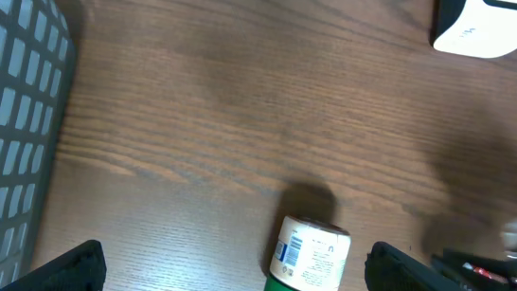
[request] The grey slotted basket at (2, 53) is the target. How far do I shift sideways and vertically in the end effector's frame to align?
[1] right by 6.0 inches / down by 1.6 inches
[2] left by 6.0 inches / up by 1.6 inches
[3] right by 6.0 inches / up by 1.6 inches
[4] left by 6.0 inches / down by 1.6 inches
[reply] 2
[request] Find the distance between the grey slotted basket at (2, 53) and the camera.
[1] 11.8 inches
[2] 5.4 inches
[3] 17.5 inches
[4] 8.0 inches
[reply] 4
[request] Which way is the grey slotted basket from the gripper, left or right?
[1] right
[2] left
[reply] 2
